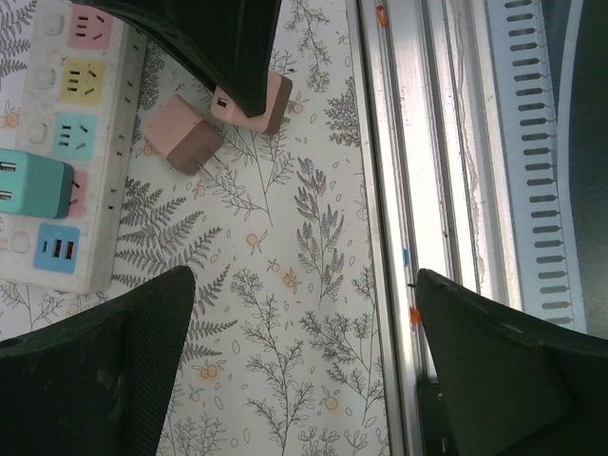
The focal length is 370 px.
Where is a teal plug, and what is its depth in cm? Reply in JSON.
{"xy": [33, 183], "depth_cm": 23.4}
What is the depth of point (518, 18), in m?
0.27
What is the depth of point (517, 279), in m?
0.26
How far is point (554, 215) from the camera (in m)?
0.26
